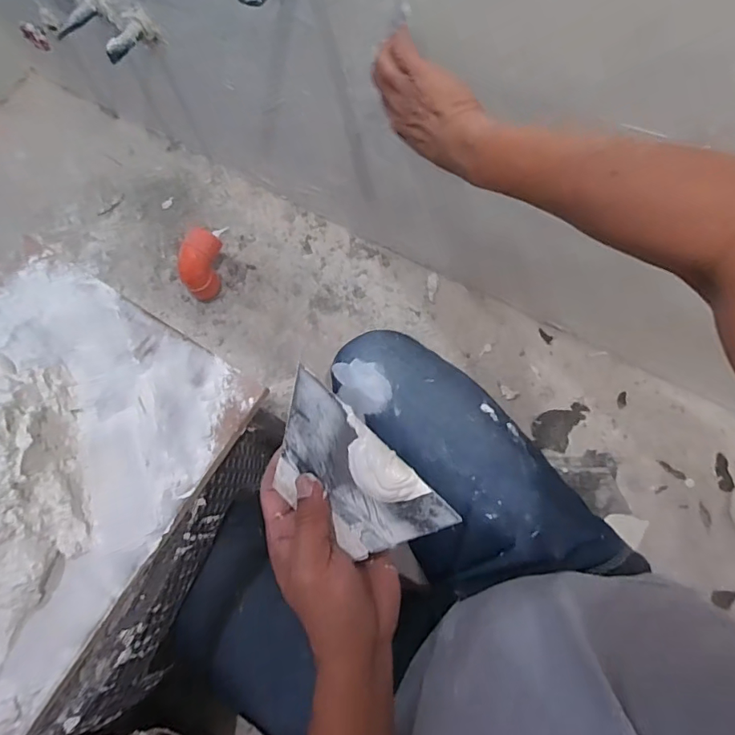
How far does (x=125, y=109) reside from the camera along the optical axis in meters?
1.01

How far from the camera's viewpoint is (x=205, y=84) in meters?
0.78

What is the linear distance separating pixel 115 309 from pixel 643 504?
0.90 metres

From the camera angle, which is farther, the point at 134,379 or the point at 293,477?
the point at 134,379

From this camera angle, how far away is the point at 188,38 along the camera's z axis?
2.257 feet

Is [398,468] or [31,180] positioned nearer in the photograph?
[398,468]

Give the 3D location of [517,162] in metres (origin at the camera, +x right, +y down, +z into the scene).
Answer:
(0.119, -0.164, 0.372)

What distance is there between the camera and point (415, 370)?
0.61 meters

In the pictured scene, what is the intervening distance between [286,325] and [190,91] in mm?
463

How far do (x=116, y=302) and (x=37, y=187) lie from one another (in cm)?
84.1

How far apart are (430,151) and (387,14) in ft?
0.53

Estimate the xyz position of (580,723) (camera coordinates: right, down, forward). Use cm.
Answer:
(12.0, 20.1, 29.3)

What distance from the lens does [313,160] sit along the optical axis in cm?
83.5

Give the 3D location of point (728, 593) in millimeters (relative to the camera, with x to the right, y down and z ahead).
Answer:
(573, 355, 809)

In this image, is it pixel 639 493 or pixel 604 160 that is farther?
pixel 639 493

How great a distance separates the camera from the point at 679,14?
0.38 meters

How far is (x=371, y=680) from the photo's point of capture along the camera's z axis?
13.28 inches

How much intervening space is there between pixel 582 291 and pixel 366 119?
1.677 feet

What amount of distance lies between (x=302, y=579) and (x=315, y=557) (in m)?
0.01

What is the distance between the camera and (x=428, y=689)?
42.2 centimetres

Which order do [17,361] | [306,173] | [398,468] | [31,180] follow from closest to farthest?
[398,468]
[17,361]
[306,173]
[31,180]

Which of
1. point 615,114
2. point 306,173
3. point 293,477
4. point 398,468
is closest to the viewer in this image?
point 398,468

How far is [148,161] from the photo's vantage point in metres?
1.02
